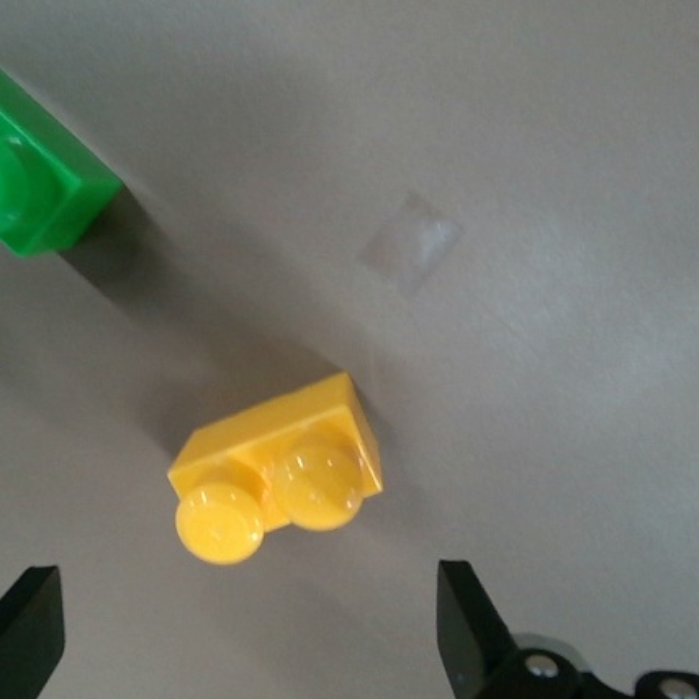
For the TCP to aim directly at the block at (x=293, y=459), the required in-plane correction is 1.0 centimeters to the right and 2.3 centimeters up.
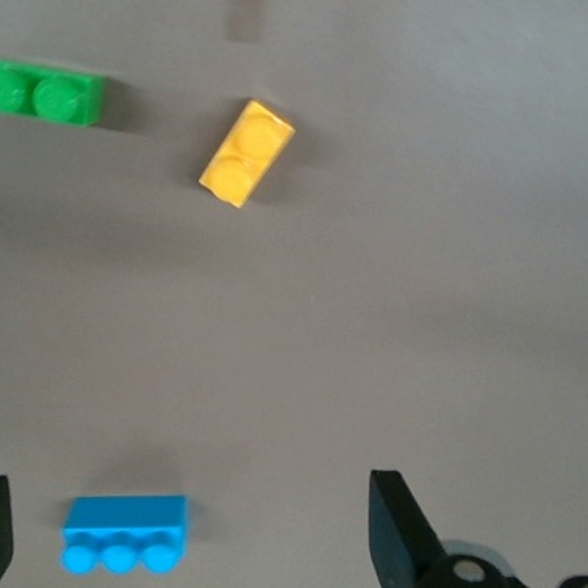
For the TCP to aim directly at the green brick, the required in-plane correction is 9.3 centimeters to the left and 13.9 centimeters up.
